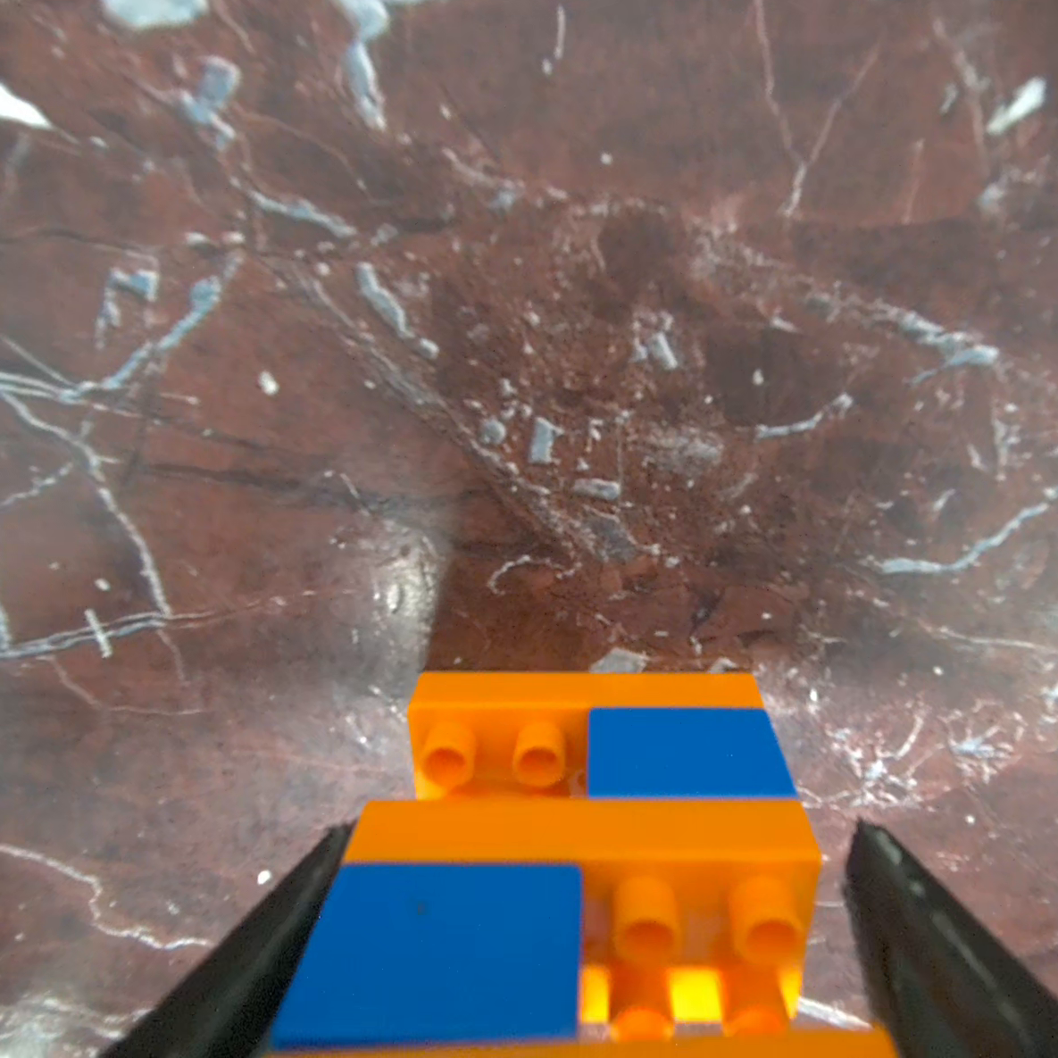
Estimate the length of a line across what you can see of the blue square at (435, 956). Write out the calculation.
Real span ≈ 3.1 cm
Endpoints: (303, 956), (580, 956)
Span in pixels = 580 - 303 = 277 px
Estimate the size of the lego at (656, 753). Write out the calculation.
Real span ≈ 3.0 cm
Endpoints: (588, 753), (781, 753)
Span in pixels = 781 - 588 = 193 px
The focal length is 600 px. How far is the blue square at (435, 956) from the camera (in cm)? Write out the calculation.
Depth = focal length × real span / span in pixels = 600 × 3.1 / 277 = 6.7 cm
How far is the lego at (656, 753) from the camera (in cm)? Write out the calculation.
Depth = focal length × real span / span in pixels = 600 × 3.0 / 193 = 9.3 cm
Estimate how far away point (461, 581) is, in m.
0.109
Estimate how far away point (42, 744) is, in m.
0.120
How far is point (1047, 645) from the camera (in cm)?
11.5
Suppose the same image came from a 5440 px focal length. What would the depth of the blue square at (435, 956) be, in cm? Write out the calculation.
Depth = focal length × real span / span in pixels = 5440 × 3.1 / 277 = 60.9 cm
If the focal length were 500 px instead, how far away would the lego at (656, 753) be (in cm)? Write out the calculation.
Depth = focal length × real span / span in pixels = 500 × 3.0 / 193 = 7.8 cm
